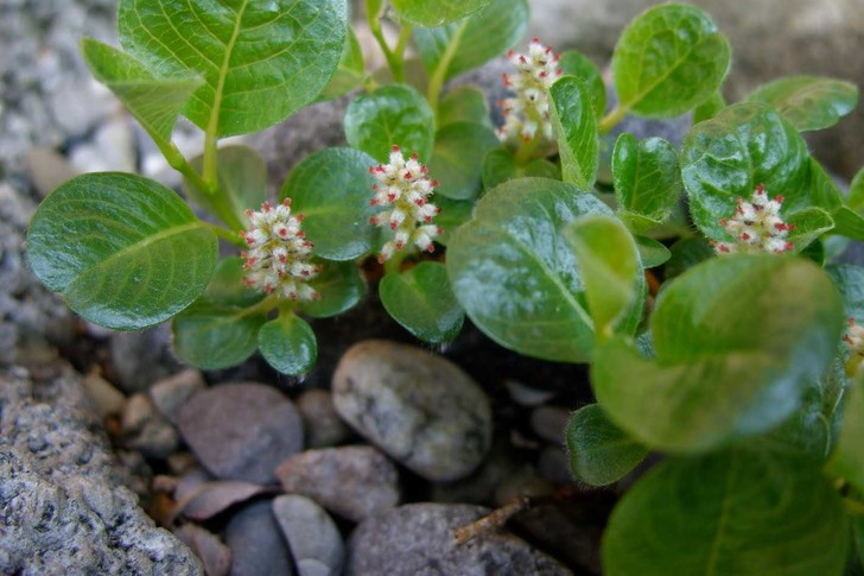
**how long the fuzzy flower cluster at (405, 203) in real life
Options: 2.5 cm | 1.4 cm**
1.4 cm

**Length of the gray pebble at (414, 409) (longest side)?
Options: 10.5 cm | 2.8 cm | 5.5 cm | 20.2 cm**
2.8 cm

**The green leaf at (723, 352): how long?
Options: 2.9 cm | 1.6 cm**
2.9 cm

